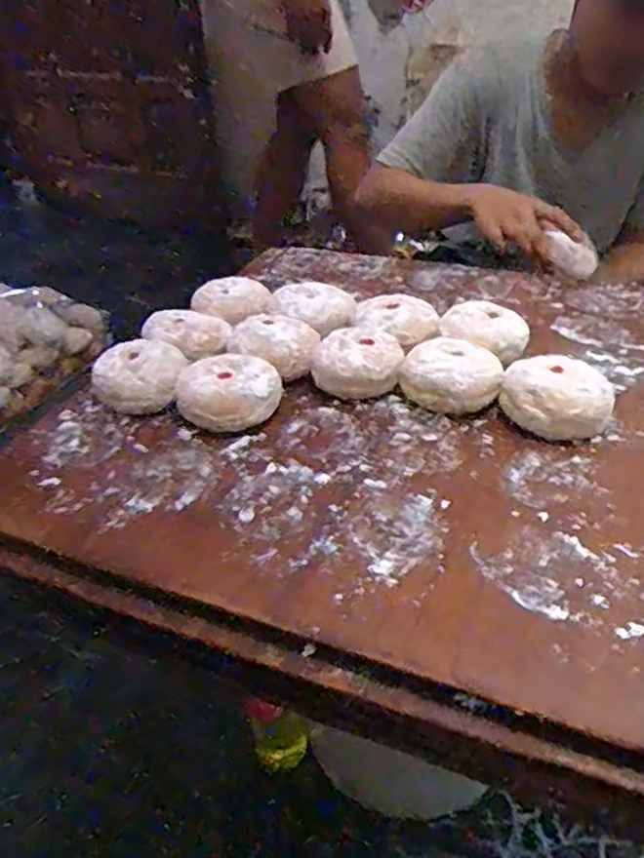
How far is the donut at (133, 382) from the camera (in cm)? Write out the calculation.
Endpoints: (92, 366), (187, 366)
True span ≈ 8.5 cm
Apparent span = 187 − 92 = 95 px
Focal length ≈ 660 px
Distance from the camera = focal length × true span ÷ apparent span = 660 × 8.5 ÷ 95 = 59.1 cm
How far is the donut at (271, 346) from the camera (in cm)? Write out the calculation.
Endpoints: (232, 328), (309, 369)
True span ≈ 8.2 cm
Apparent span = √((309 − 232)² + (369 − 328)²) = 87 px
Distance from the camera = focal length × true span ÷ apparent span = 660 × 8.2 ÷ 87 = 62.2 cm
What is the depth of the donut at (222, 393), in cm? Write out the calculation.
Endpoints: (175, 393), (283, 393)
True span ≈ 9.3 cm
Apparent span = 283 − 175 = 108 px
Distance from the camera = focal length × true span ÷ apparent span = 660 × 9.3 ÷ 108 = 56.8 cm
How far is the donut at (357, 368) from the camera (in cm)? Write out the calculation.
Endpoints: (310, 364), (402, 363)
True span ≈ 8.3 cm
Apparent span = √((402 − 310)² + (364 − 363)²) = 92 px
Distance from the camera = focal length × true span ÷ apparent span = 660 × 8.3 ÷ 92 = 59.5 cm
